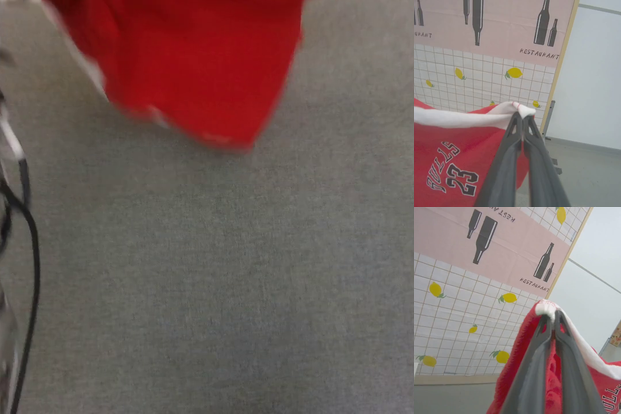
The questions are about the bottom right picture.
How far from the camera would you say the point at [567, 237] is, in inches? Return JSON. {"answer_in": 25.4}
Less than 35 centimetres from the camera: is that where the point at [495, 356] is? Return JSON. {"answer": false}
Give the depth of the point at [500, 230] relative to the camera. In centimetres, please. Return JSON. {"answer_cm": 56.1}
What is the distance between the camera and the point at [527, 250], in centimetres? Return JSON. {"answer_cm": 62.6}
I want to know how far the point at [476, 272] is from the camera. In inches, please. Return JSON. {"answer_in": 24.1}
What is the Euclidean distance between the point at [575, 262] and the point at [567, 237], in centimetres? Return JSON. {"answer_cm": 32.5}
